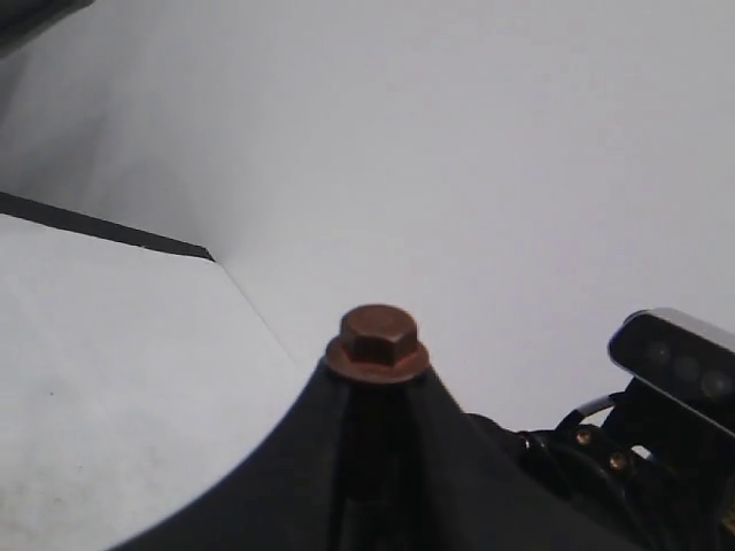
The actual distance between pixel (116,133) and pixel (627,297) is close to 32.4 inches.
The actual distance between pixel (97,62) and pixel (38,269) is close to 23.0 inches.
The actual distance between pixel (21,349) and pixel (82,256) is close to 7.1 inches.
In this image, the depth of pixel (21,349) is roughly 17.0 inches.
